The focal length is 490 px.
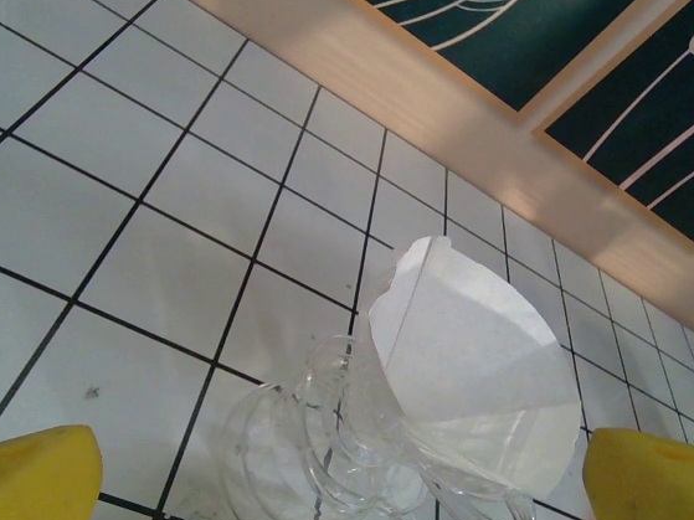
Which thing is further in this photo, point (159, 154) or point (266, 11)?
point (266, 11)

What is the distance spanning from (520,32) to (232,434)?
49.8 centimetres

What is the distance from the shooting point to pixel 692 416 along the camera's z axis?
66.7 cm

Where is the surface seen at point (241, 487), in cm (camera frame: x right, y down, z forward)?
(-6.6, 14.2, 30.1)

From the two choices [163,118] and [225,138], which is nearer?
[163,118]

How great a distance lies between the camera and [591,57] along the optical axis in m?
0.546

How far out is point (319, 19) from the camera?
0.554 m

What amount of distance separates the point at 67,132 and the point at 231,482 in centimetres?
28.7

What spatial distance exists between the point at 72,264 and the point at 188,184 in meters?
0.123

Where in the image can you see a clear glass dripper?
[301, 456]

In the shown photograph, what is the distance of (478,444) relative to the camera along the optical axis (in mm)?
218

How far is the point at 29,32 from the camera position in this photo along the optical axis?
1.330 ft

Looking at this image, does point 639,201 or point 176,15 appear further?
point 639,201

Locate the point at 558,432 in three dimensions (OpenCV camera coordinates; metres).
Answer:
(0.089, 0.073, 0.206)

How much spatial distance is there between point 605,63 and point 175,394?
0.551m

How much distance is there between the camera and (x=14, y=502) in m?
0.069

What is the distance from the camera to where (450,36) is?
550 millimetres

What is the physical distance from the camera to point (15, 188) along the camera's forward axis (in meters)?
0.326
